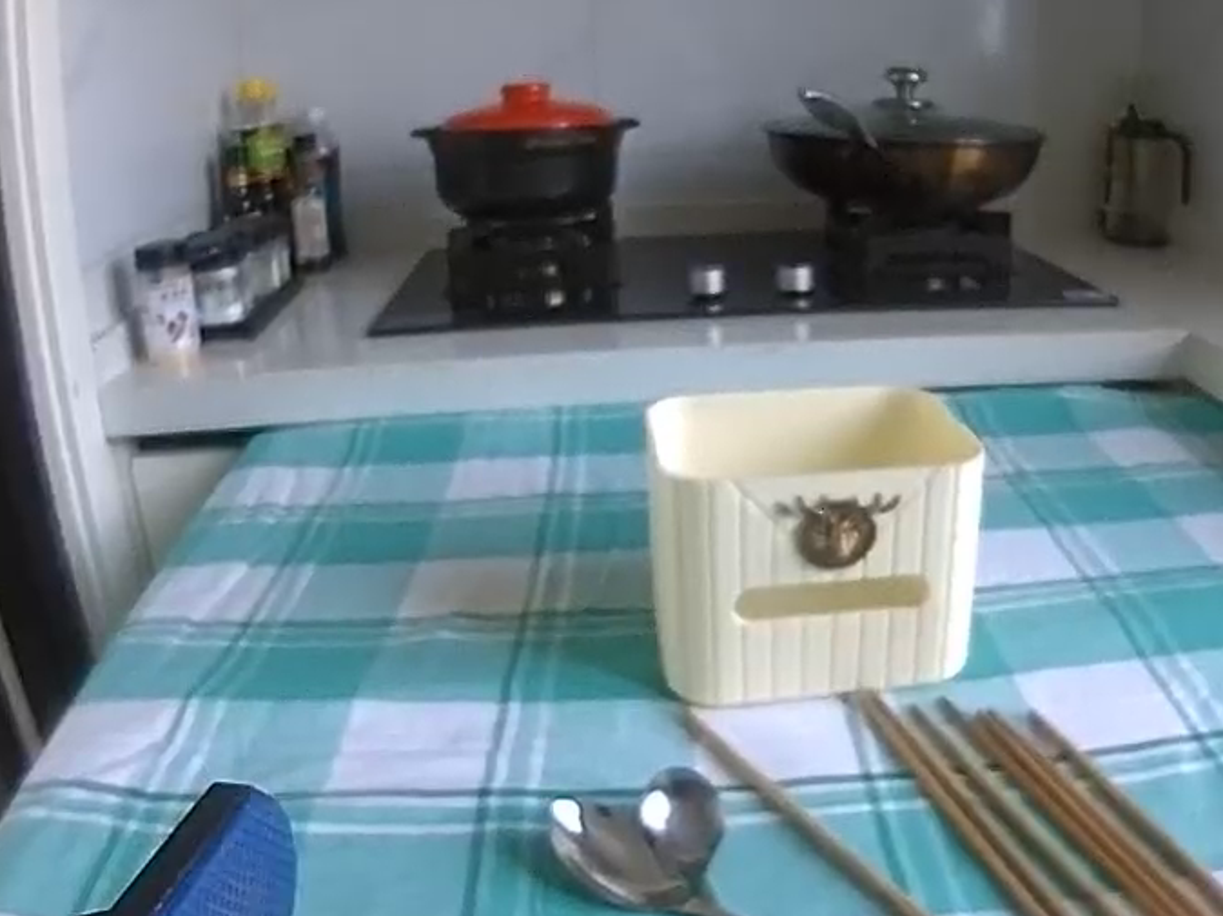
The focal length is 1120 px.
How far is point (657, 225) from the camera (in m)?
1.493
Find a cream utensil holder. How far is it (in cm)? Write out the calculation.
Pixel: (819, 523)
Edge pixels: (651, 553), (975, 535)
Span in pixels = sqrt((975 - 651)^2 + (553 - 535)^2) = 324 px
Actual span: about 15.9 cm
Depth = focal length * actual span / span in pixels = 1120 * 15.9 / 324 = 55.0 cm
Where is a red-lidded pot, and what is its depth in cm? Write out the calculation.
Pixel: (525, 155)
Edge pixels: (434, 160), (621, 139)
Span in pixels = sqrt((621 - 434)^2 + (160 - 139)^2) = 188 px
Actual span: about 20.2 cm
Depth = focal length * actual span / span in pixels = 1120 * 20.2 / 188 = 120.3 cm
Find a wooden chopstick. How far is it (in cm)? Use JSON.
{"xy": [879, 891], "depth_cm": 43.0}
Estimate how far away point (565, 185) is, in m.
1.149
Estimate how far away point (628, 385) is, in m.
0.966
